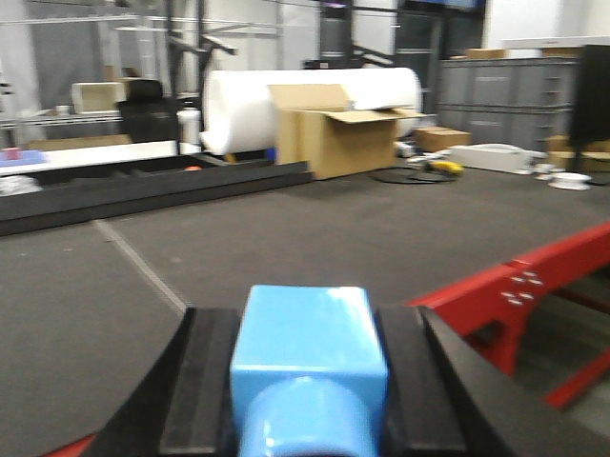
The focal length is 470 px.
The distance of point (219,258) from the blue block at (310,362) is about 39.3 in.
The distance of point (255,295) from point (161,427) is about 1.8 in.
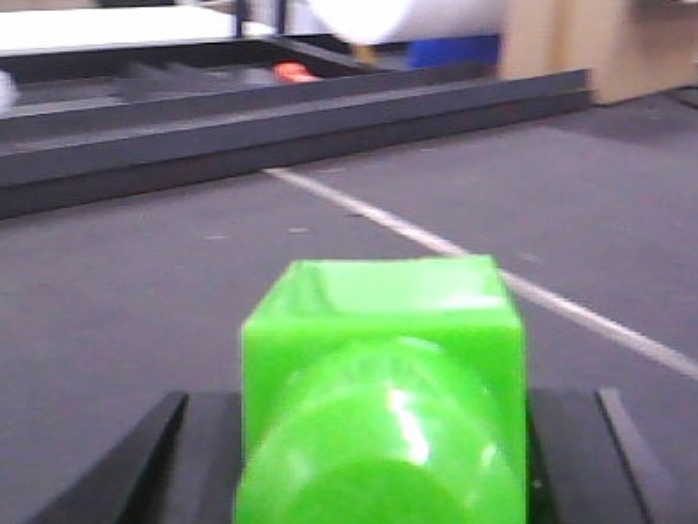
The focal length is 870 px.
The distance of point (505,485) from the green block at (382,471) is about 0.6 in.
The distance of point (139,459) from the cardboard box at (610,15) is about 70.1 in.
